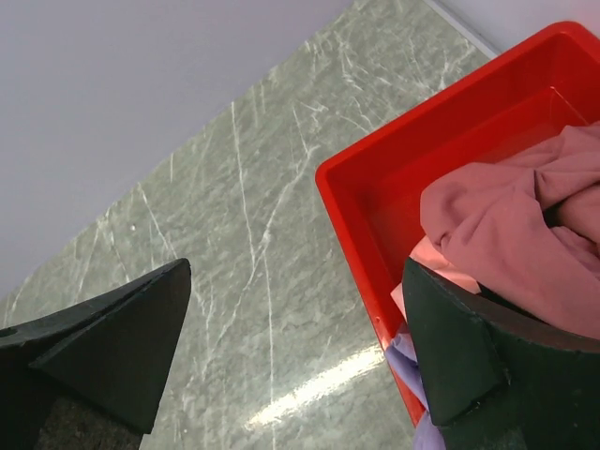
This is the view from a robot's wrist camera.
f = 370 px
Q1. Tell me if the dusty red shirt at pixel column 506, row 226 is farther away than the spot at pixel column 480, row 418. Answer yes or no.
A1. Yes.

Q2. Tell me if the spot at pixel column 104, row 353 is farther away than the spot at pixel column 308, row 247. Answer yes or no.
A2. No.

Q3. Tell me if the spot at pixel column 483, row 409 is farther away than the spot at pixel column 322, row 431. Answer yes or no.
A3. No.

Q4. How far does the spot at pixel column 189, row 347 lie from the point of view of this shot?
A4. 52.8 cm.

